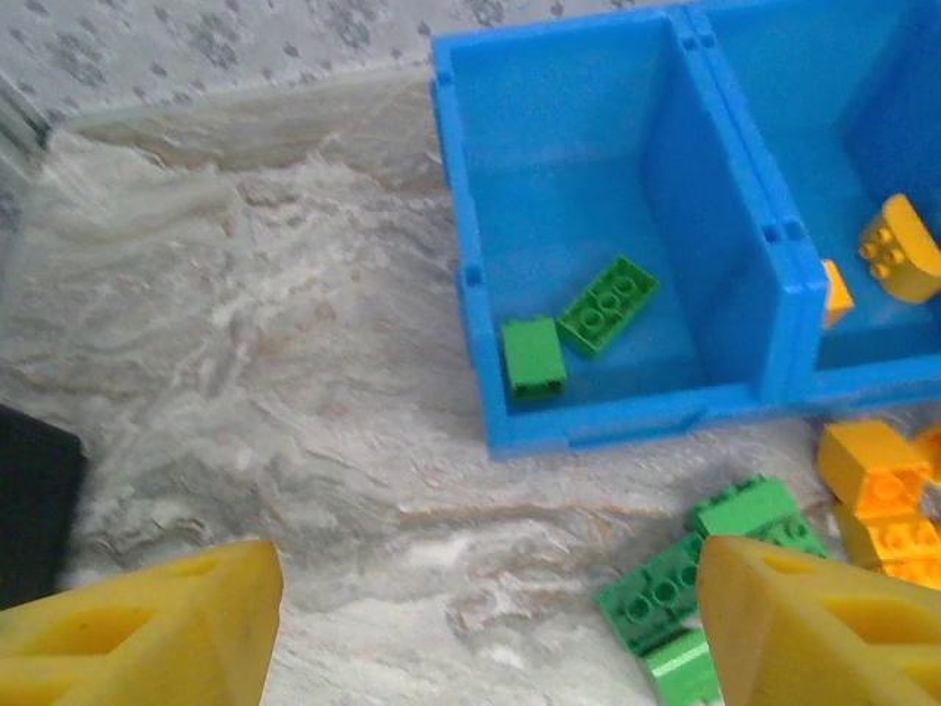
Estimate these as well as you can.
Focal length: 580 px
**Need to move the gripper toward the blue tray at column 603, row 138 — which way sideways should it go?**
right

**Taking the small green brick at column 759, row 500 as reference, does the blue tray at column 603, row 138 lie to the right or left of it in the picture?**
left

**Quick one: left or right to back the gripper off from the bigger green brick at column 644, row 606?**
left

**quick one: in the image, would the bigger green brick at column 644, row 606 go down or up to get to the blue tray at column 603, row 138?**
up

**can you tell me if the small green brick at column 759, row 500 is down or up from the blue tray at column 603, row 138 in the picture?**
down

